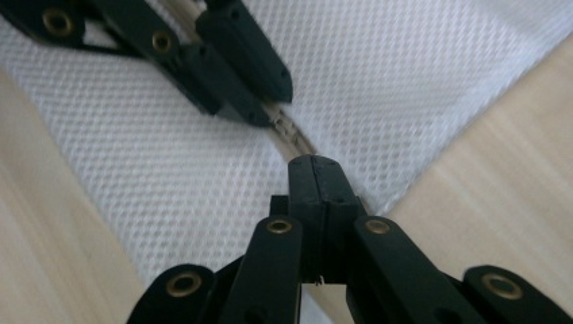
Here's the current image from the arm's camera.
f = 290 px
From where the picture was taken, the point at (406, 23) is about 136 mm away.
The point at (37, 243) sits 118 mm from the camera.
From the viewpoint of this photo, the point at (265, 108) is 122 mm away.
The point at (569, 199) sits 120 mm from the camera.
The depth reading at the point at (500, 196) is 120 mm.
